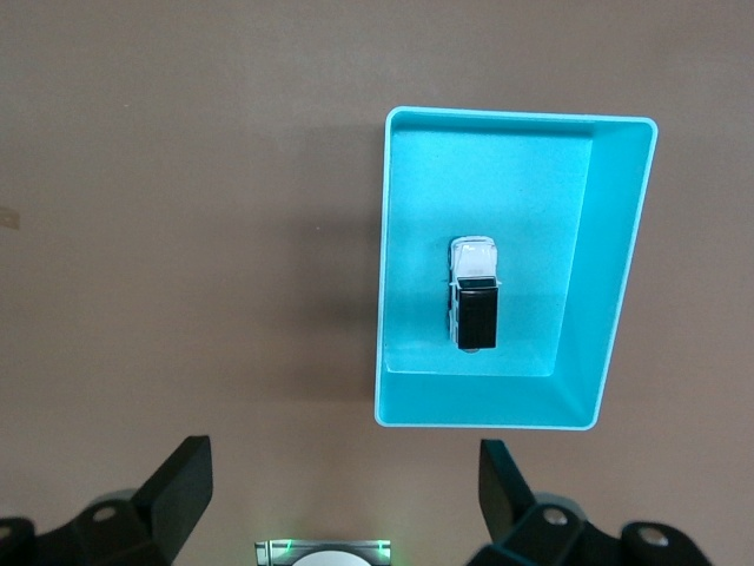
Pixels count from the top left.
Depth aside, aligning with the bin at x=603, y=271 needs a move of 24.7 centimeters to the right and 3.7 centimeters up.
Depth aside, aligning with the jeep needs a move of 11.5 centimeters to the right and 0.9 centimeters up.
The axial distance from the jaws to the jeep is 32.8 centimeters.
